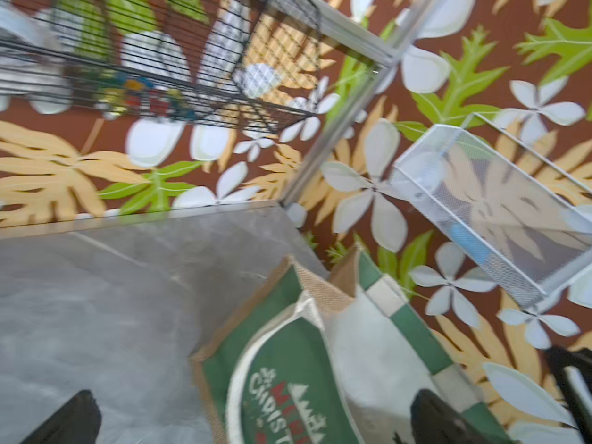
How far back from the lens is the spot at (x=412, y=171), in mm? 680 millimeters, roughly.
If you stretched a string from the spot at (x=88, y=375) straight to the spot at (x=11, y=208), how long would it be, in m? My estimate is 0.248 meters.
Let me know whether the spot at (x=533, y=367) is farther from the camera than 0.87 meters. no
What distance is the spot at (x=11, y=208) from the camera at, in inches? Roughly 15.5 inches from the viewpoint.
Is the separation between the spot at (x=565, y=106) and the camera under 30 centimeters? no
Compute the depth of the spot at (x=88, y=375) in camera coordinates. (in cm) 34.0 centimeters from the camera.
